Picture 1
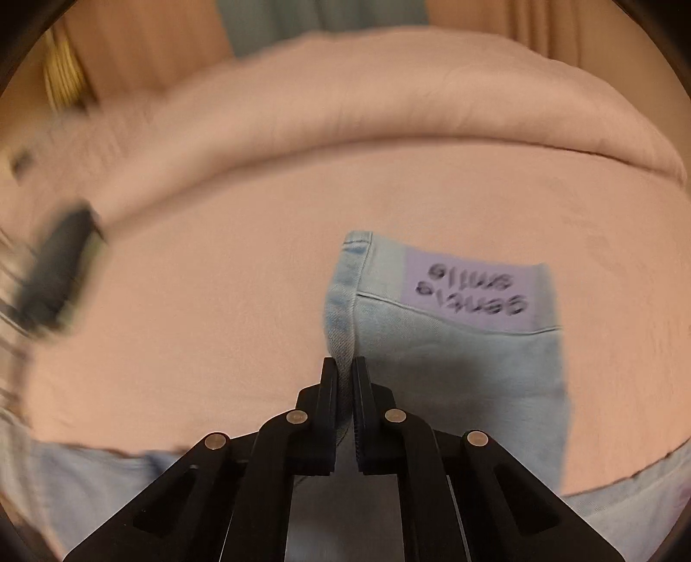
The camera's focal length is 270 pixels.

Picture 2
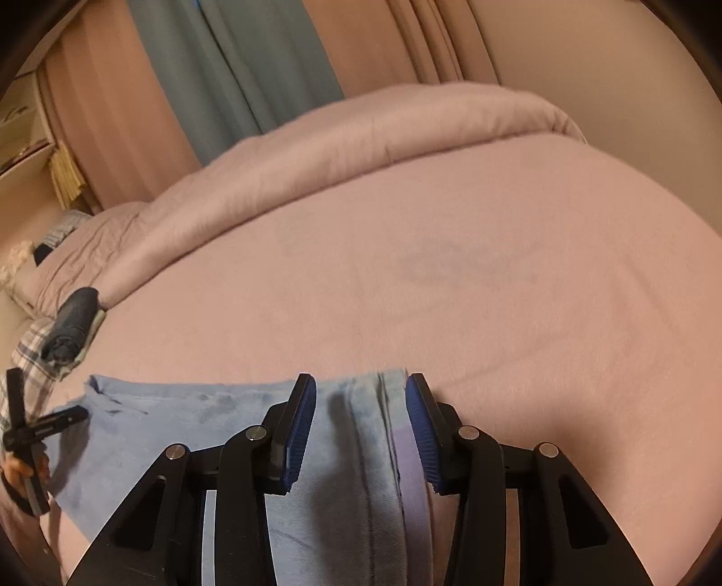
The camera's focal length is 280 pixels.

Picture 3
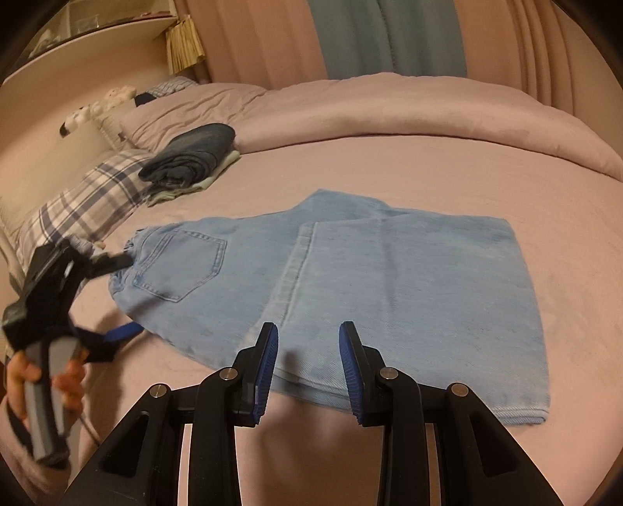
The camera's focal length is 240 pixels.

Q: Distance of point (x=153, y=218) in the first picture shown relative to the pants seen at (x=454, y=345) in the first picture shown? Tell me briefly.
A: Estimated: 42.4 cm.
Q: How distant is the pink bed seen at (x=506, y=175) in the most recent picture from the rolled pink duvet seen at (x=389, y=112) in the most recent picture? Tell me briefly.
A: It comes to 28.7 cm.
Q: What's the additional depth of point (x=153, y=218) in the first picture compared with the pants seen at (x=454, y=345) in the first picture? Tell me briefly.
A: Estimated 20.7 cm.
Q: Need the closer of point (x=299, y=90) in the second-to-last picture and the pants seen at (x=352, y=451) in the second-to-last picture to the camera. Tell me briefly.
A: The pants seen at (x=352, y=451) in the second-to-last picture.
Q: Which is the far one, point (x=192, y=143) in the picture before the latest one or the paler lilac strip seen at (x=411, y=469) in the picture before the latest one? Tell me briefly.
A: It would be point (x=192, y=143) in the picture before the latest one.
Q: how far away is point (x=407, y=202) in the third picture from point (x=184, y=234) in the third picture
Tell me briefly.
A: Around 27.7 cm.
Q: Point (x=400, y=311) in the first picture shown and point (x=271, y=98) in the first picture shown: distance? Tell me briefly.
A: My estimate is 30.5 cm.
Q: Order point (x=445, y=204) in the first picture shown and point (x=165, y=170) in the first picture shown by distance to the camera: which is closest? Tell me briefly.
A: Pretty sure it's point (x=445, y=204) in the first picture shown.
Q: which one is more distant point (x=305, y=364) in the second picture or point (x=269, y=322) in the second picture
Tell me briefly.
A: That's point (x=269, y=322) in the second picture.
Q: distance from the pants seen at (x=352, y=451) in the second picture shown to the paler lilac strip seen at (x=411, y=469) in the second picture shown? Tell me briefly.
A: Roughly 3.2 cm in a straight line.
